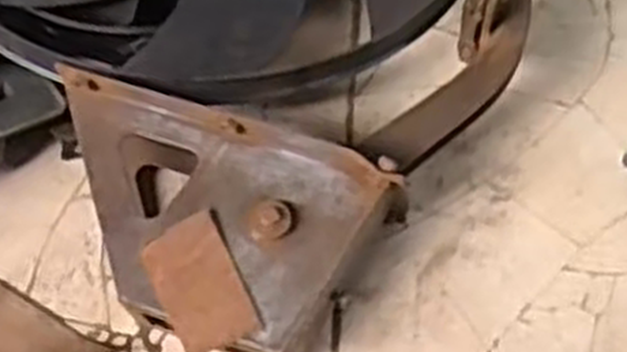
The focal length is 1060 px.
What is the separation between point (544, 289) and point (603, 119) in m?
0.146

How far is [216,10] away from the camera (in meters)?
0.744

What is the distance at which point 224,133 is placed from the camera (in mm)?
687

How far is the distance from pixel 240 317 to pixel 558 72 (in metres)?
0.321

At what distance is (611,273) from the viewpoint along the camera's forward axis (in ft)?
2.386

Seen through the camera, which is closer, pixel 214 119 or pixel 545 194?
pixel 214 119

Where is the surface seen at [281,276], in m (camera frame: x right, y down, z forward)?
(-0.020, 0.062, 0.663)

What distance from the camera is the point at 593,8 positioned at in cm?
83.0

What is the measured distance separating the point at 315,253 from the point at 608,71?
0.950 feet

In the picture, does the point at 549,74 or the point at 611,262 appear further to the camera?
the point at 549,74

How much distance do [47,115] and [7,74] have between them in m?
0.048

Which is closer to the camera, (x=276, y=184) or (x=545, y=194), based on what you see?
(x=276, y=184)

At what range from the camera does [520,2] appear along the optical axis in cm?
73.0

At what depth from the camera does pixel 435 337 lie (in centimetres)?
70.5

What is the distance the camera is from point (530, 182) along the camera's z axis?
2.501 feet

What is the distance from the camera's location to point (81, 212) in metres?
0.745

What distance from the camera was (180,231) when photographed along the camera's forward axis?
67.1 cm

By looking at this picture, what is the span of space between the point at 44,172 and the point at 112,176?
96mm

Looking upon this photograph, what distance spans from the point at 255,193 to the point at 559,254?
21.6 centimetres

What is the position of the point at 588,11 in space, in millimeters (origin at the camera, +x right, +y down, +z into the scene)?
(214, -128, 830)

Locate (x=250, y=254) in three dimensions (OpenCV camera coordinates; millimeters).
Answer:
(-40, 49, 667)
